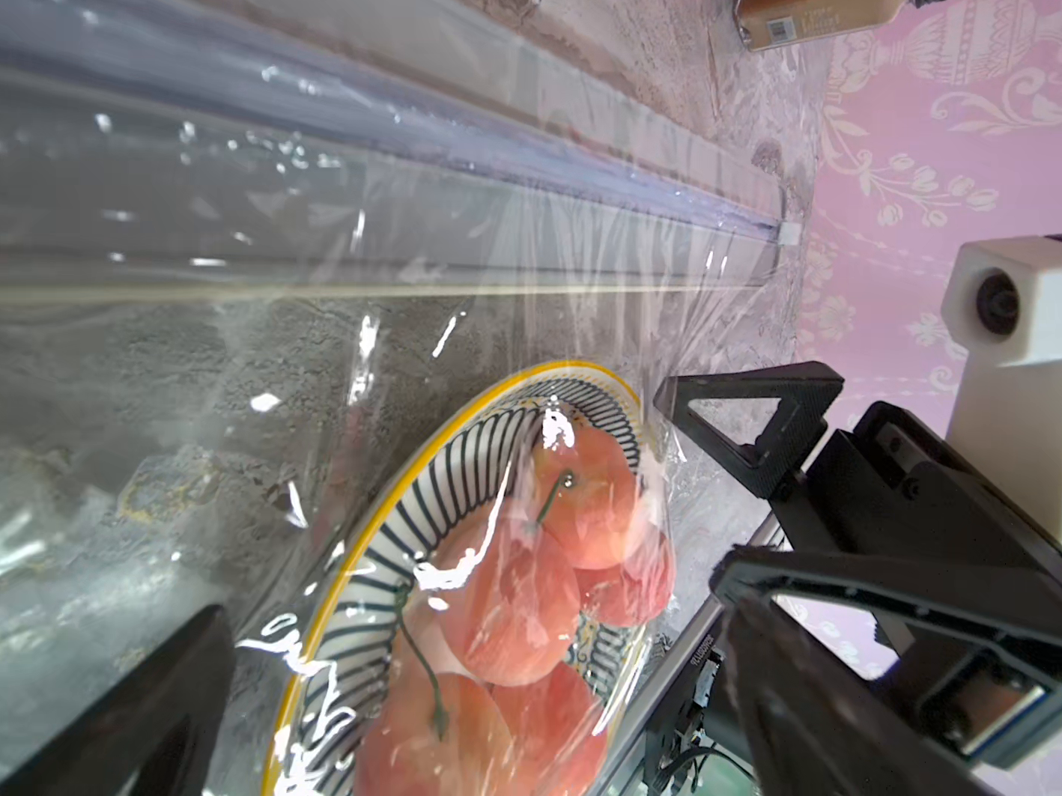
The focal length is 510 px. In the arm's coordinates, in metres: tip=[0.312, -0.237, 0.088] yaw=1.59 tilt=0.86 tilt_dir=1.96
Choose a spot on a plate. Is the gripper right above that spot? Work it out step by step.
Plate: pixel (450, 479)
Going straight down, the gripper lands at: (290, 491)
Gap right in the image ≈ 0.048 m
Gap up in the image ≈ -0.008 m (measured in the arm's xy plane; from this camera angle, the point appears above the landing spot)
Image right, in the arm's axes = (cos(yaw), sin(yaw)) = (cos(1.59), sin(1.59)) = (-0.019, 1.000)
Image up, in the arm's axes = (-sin(yaw), cos(yaw)) = (-1.000, -0.019)
Move = gap right × image right + gap up × image up = 0.048 × (-0.019, 1.000) + (-0.008) × (-1.000, -0.019) = (0.007, 0.048) m
Target = tip + move = (0.312, -0.237) + (0.007, 0.048) = (0.319, -0.189) m
Distance to move = √(0.007² + 0.048²) = 0.049 m
Lined up (within 0.02 m)? 0.049 ≥ 0.02, so no
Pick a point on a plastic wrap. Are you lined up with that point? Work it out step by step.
Plastic wrap: pixel (220, 317)
Going straight down, the gripper lands at: (290, 491)
Gap right in the image ≈ -0.014 m
Gap up in the image ≈ 0.049 m
Image right, in the arm's axes = (cos(yaw), sin(yaw)) = (cos(1.59), sin(1.59)) = (-0.019, 1.000)
Image up, in the arm's axes = (-sin(yaw), cos(yaw)) = (-1.000, -0.019)
Move = gap right × image right + gap up × image up = -0.014 × (-0.019, 1.000) + 0.049 × (-1.000, -0.019) = (-0.049, -0.015) m
Target = tip + move = (0.312, -0.237) + (-0.049, -0.015) = (0.263, -0.252) m
Distance to move = √((-0.049)² + (-0.015)²) = 0.051 m
Lined up (within 0.02 m)? 0.051 ≥ 0.02, so no
